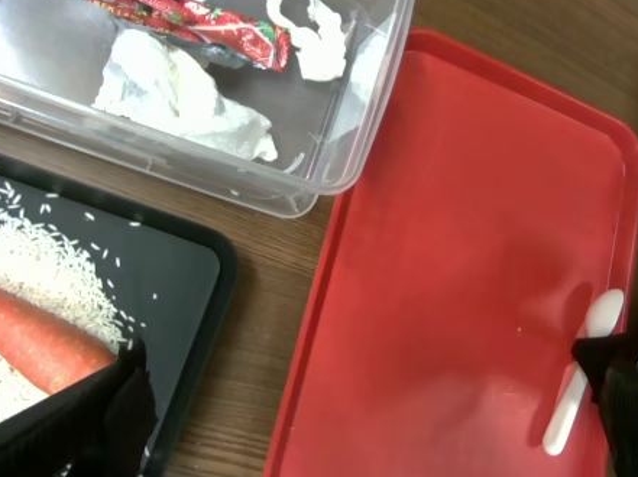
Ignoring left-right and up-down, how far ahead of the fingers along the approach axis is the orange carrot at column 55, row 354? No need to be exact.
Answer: 135mm.
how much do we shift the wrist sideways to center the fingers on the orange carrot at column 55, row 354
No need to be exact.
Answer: 185mm left.
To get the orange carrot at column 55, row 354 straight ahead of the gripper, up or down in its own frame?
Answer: Down.
